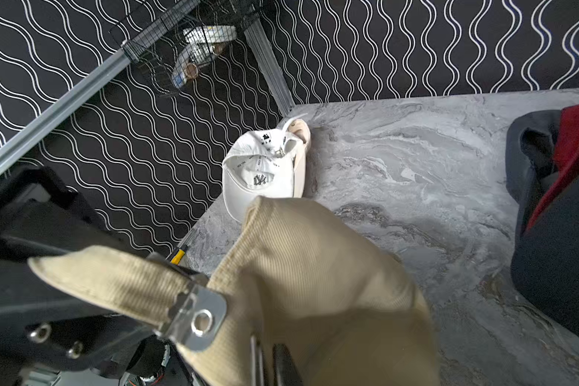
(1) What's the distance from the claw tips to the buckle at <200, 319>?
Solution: about 3 centimeters
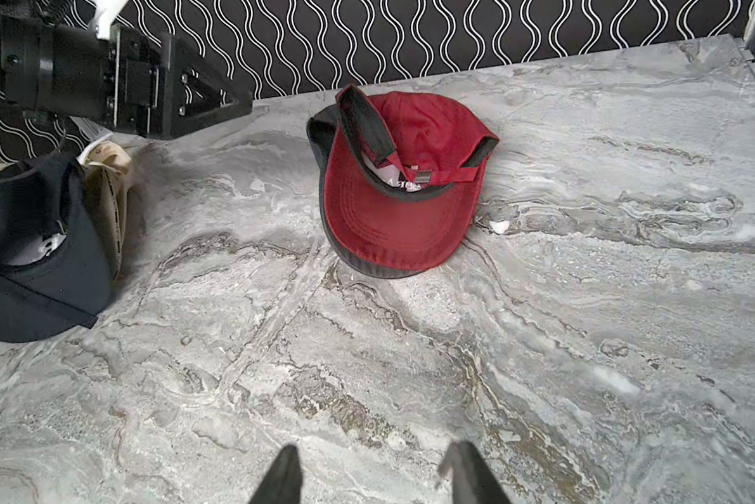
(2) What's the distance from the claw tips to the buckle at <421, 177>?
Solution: about 43 centimeters
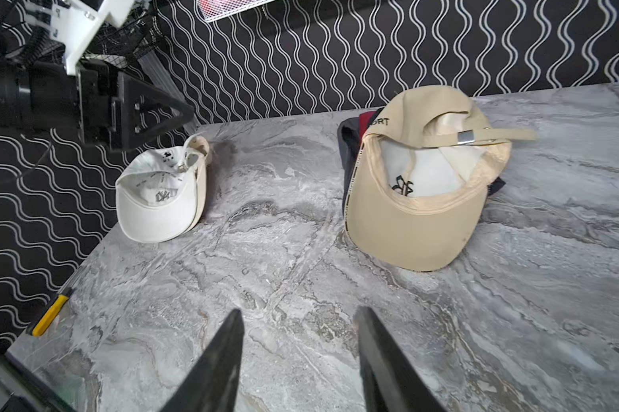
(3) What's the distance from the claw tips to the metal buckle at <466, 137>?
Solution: about 40 centimeters
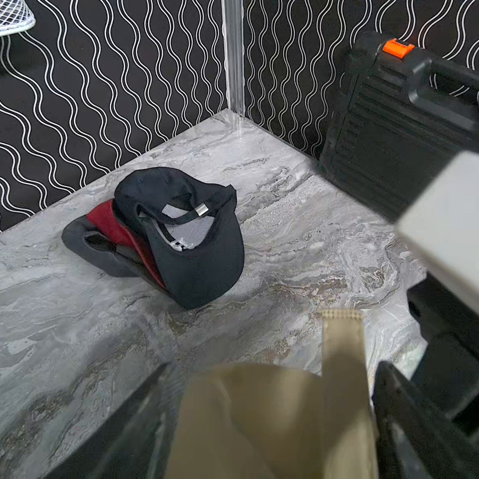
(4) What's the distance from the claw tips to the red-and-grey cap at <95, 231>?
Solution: about 43 centimeters
